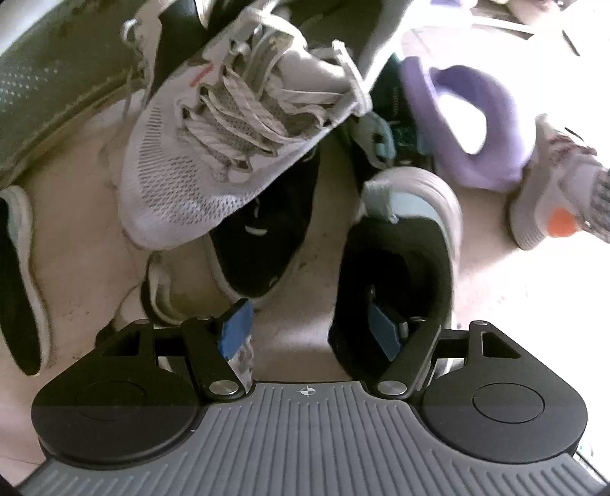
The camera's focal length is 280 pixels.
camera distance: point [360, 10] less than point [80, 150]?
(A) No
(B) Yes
B
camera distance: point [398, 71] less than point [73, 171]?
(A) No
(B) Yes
B
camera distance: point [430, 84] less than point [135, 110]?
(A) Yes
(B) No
A
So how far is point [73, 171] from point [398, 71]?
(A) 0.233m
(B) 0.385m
B
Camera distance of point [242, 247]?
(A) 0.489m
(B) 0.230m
B
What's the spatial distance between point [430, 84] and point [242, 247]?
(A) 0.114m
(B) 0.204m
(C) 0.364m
B
